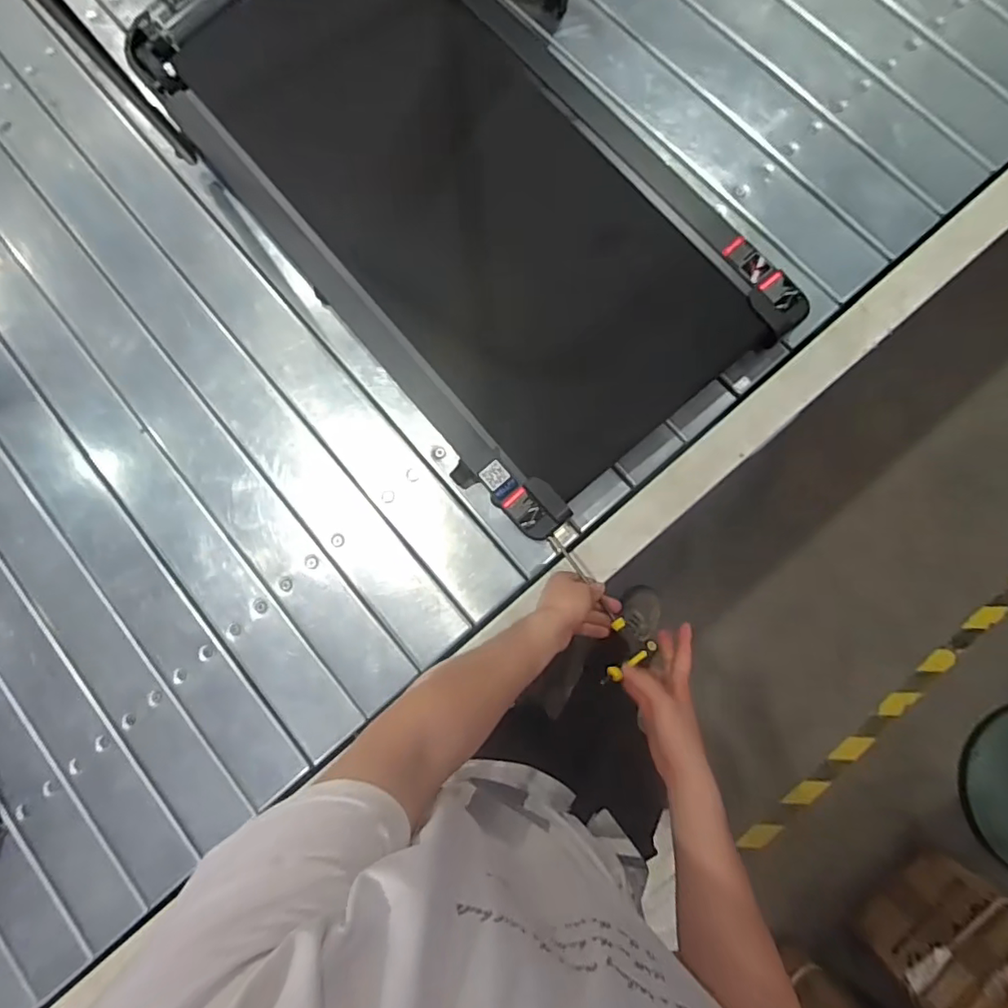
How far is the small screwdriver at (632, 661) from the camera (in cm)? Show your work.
Edges: (604, 679), (657, 646)
True size parallel to the image plane ~ 7.6 cm
Size in the image = sqrt((657 - 604)**2 + (679 - 646)**2) = 62 px
Focal length ~ 550 px
Distance = focal length * true size / size in the image = 550 * 7.6 / 62 = 67.4 cm
